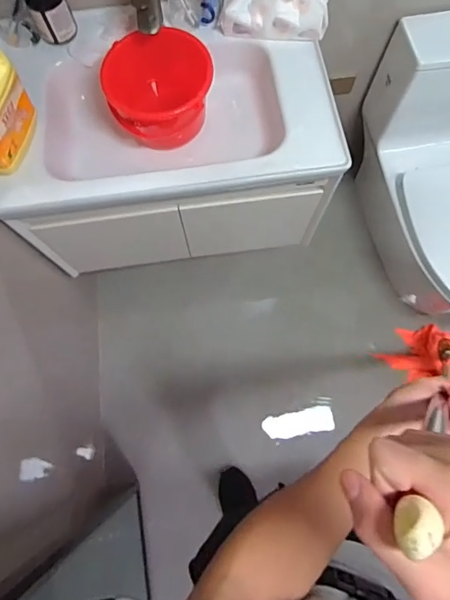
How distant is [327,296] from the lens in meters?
1.670

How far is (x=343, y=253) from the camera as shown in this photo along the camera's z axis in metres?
1.624

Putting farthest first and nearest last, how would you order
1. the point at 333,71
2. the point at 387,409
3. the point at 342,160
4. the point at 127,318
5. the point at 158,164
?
the point at 127,318 → the point at 333,71 → the point at 158,164 → the point at 342,160 → the point at 387,409

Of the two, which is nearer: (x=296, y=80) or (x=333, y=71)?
(x=296, y=80)

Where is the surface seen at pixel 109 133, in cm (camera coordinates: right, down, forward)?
(-25.6, -36.8, 96.0)

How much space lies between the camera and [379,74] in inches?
46.82

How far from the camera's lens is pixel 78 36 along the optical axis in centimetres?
89.3

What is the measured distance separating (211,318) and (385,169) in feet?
2.548

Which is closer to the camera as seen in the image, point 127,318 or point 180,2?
point 180,2

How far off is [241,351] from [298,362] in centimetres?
20.2

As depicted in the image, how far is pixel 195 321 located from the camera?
1683mm

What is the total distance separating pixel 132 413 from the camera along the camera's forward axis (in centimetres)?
164.3

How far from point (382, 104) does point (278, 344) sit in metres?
0.888

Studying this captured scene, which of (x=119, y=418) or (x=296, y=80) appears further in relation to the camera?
(x=119, y=418)

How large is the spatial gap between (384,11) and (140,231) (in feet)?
3.274

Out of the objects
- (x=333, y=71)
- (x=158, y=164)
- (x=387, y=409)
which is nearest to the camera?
(x=387, y=409)

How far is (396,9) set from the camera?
1167 mm

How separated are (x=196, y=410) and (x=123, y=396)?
25.3 centimetres

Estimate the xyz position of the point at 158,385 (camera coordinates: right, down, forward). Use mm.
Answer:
(-227, 267, 1668)

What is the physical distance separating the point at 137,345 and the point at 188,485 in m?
0.472

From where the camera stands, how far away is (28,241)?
1.039 m

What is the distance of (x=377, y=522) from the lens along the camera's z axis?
27.4 cm

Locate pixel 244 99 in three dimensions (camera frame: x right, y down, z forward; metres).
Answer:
(0.043, -0.439, 0.939)
